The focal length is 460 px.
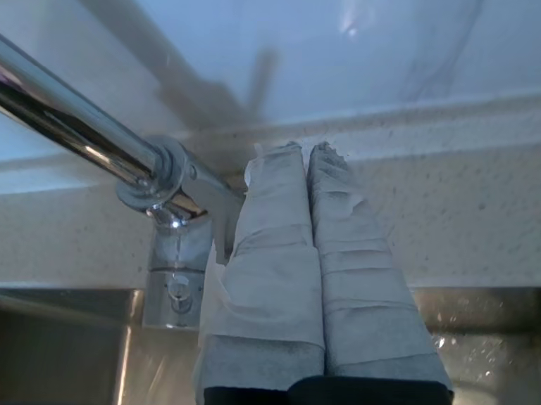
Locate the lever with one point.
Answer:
(218, 194)

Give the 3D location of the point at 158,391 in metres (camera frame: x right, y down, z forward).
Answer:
(-0.140, 0.235, 0.571)

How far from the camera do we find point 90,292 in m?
0.38

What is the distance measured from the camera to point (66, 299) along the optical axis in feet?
1.41

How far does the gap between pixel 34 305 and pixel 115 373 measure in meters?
0.18

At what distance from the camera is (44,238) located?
0.41 metres

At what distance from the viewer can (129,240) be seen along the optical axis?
38.0 cm

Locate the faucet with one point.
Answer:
(18, 103)

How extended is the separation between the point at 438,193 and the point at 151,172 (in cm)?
19.9

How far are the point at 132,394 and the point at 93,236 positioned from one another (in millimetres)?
283

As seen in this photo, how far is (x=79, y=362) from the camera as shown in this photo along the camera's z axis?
0.53 m

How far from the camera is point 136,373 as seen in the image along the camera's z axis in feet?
1.93

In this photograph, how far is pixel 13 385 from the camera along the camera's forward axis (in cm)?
44.2

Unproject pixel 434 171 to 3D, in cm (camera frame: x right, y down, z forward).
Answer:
(11.8, -2.2, 32.8)

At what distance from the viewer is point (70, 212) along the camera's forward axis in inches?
16.22
